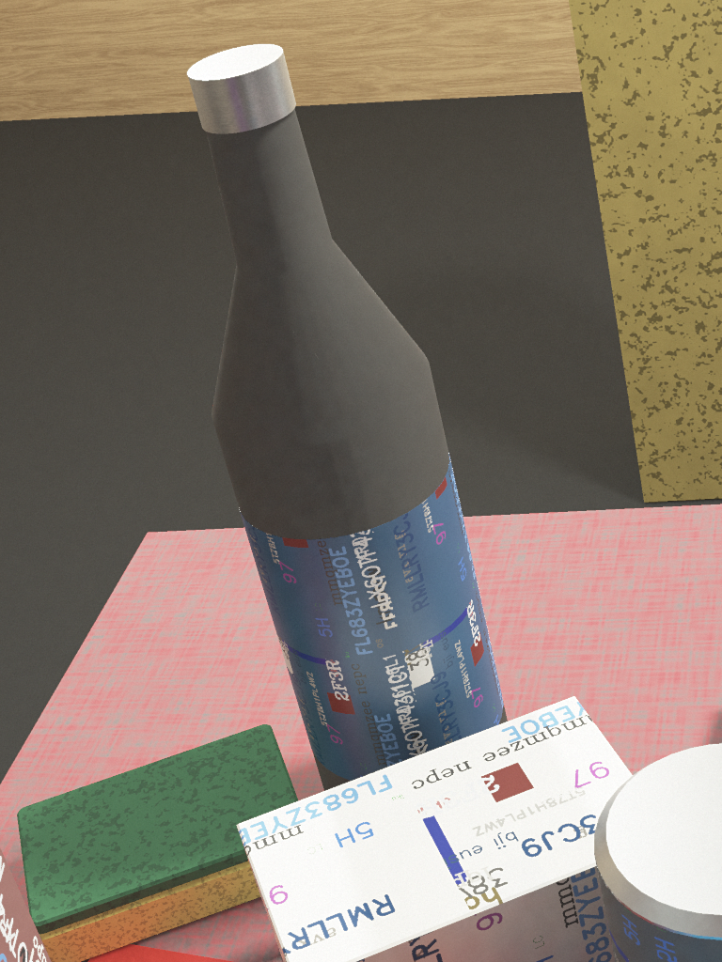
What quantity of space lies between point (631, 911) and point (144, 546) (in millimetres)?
466

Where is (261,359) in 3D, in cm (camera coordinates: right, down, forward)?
(-3.2, -3.9, 52.7)

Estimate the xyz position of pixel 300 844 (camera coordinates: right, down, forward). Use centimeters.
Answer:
(-2.0, 12.1, 54.9)

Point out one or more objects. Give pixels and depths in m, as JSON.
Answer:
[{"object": "bottle", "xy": [337, 456], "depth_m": 0.529}]

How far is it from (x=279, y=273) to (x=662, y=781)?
0.194m

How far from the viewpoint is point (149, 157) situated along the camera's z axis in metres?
4.032

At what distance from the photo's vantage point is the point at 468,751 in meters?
0.570

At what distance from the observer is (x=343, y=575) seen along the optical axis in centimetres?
55.3

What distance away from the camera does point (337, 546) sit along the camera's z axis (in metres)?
0.547

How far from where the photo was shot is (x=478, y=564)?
78.0 centimetres

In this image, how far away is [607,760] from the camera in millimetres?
551

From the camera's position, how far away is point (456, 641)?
583mm

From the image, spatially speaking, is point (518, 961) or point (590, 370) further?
point (590, 370)

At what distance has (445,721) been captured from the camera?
59.2 centimetres

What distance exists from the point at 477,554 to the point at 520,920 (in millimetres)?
292

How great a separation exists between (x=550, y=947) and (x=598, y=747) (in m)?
0.070

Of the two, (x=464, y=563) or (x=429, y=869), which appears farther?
(x=464, y=563)
